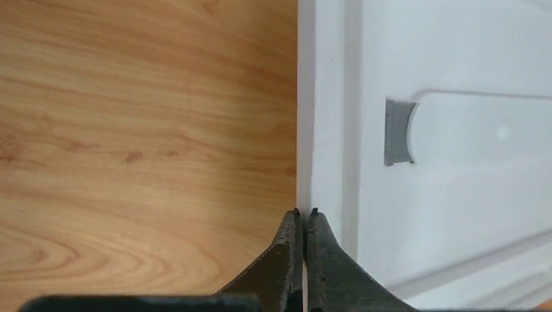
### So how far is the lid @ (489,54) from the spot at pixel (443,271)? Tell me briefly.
14.8cm or so.

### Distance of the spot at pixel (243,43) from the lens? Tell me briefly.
The spot at pixel (243,43) sits about 25.4cm away.

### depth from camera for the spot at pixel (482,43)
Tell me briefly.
Maybe 25.9cm.

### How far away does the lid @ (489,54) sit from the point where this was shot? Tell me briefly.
The depth is 26.2cm.

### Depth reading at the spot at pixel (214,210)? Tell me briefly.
Roughly 26.1cm.

